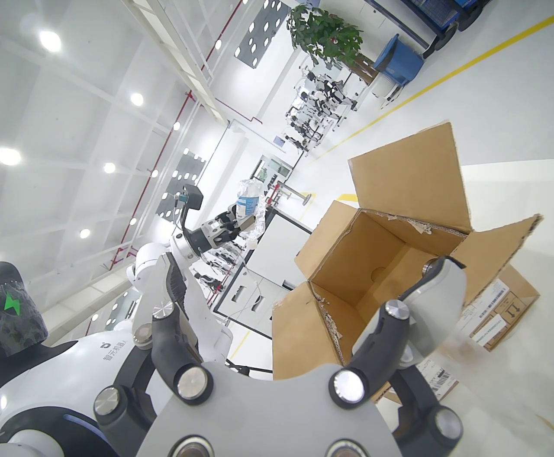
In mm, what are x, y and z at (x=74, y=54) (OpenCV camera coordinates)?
(-2332, -1742, 2025)

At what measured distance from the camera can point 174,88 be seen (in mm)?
3738

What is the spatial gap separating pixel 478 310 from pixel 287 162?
4896mm

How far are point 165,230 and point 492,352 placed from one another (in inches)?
223.98

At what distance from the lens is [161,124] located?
3.846m

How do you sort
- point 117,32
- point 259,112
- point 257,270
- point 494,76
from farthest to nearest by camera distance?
point 259,112 > point 117,32 > point 494,76 > point 257,270

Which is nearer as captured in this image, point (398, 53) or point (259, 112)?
point (398, 53)

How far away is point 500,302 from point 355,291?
30.1 cm

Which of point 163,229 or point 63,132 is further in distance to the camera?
point 163,229

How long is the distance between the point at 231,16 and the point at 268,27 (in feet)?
2.983

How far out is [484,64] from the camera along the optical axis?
159.1 centimetres

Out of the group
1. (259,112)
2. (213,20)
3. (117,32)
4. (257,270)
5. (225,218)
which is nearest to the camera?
(225,218)

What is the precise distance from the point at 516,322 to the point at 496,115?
1615mm

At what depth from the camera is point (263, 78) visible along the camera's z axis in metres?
4.688

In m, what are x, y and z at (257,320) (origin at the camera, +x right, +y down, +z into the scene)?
(-0.141, 0.526, 1.045)

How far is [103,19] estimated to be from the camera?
2.110 metres

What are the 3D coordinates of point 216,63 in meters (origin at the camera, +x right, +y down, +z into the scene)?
(-1.373, -2.975, 4.074)

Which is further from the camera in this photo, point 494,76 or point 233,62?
point 233,62

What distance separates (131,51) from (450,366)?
160.32 inches

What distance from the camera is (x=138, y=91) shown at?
304.1cm

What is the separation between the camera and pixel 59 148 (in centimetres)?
236.8

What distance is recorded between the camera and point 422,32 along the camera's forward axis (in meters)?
2.682

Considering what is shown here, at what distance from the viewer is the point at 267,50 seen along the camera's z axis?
4593 millimetres
